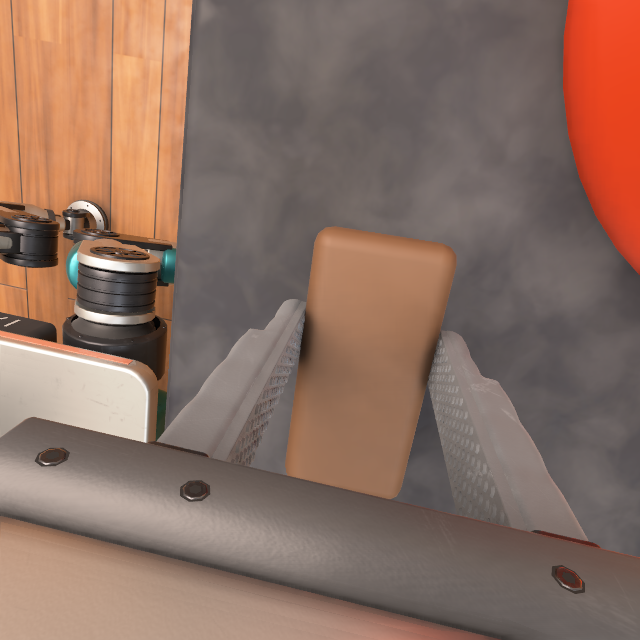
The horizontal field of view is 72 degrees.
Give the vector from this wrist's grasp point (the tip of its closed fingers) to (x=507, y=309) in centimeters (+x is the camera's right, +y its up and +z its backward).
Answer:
(9.2, 1.5, -6.2)

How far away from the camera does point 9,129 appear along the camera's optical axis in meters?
0.996

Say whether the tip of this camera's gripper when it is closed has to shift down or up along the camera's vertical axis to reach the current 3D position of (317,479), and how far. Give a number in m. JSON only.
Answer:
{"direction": "down", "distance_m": 0.070}

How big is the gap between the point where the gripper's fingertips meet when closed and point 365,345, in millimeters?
16

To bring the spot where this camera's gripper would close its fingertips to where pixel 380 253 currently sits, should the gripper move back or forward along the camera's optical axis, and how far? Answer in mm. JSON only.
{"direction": "back", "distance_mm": 29}

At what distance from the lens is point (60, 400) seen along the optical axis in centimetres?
50.1

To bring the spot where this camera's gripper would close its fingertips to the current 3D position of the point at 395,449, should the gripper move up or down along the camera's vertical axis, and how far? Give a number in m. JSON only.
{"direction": "down", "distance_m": 0.052}

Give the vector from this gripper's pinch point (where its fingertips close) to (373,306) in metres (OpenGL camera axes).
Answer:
(0.000, 0.015, 0.022)

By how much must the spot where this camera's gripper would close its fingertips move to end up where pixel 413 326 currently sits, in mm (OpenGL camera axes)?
(17, 6, 21)

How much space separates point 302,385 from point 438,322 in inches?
2.64

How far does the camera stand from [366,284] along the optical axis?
7.17 inches

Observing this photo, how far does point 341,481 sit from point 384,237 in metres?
0.119

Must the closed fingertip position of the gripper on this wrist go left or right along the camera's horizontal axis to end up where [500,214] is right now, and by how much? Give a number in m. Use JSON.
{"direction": "right", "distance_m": 0.081}

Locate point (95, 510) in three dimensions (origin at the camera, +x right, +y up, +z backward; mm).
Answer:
(-32, -27, -63)

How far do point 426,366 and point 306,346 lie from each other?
0.175 ft

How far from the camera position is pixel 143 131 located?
962 millimetres

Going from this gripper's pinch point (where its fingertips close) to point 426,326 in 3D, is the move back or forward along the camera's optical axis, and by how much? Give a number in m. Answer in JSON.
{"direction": "back", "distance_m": 0.022}

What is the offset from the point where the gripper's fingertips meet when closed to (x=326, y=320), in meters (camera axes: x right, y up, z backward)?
(-0.020, 0.009, 0.017)

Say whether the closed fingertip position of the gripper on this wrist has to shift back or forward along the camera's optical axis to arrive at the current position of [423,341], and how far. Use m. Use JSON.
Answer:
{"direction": "back", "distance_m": 0.020}

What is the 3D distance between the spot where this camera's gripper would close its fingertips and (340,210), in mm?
93
